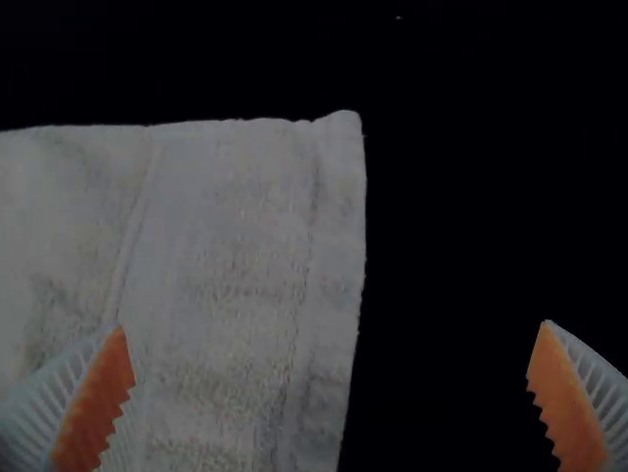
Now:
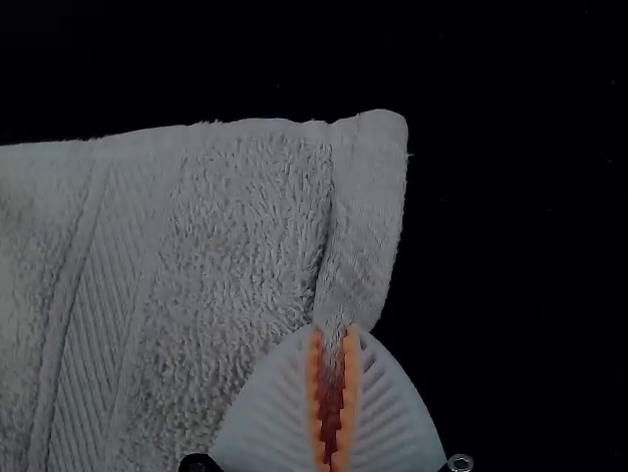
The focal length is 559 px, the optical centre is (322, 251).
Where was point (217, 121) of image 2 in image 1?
[240, 119]
